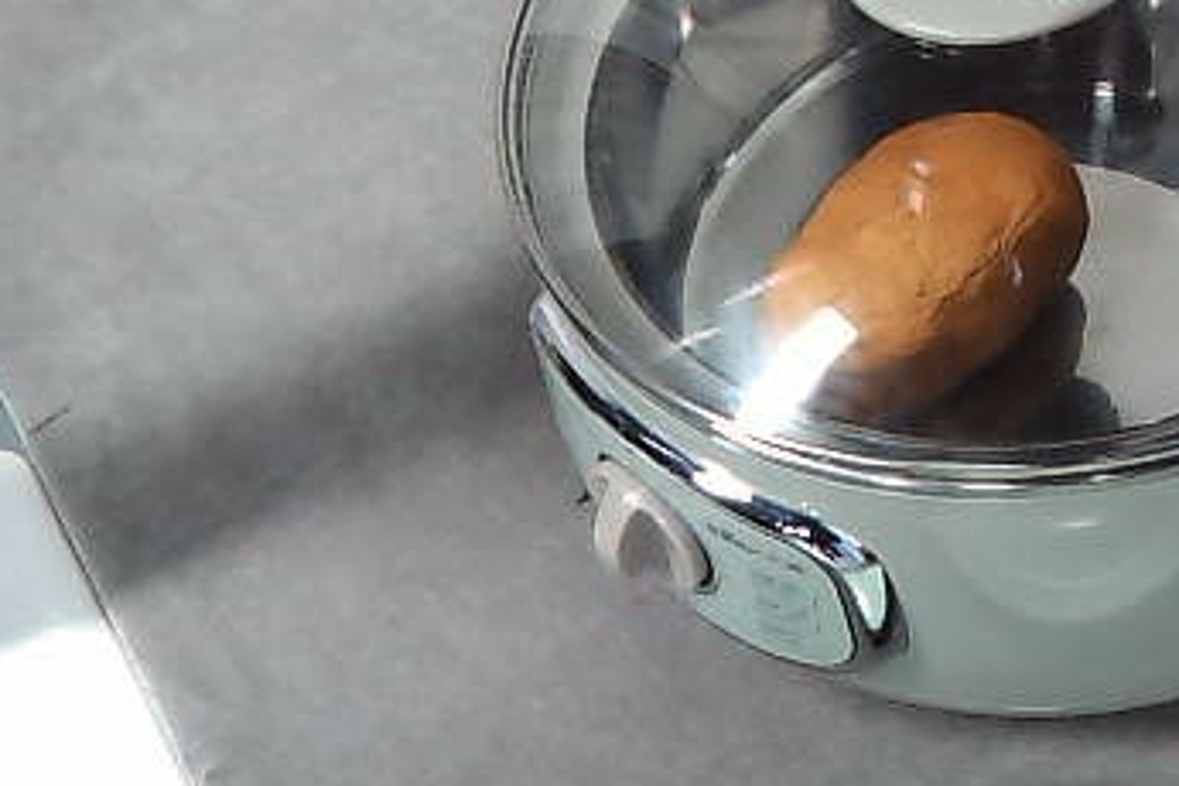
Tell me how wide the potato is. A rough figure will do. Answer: ~80 mm
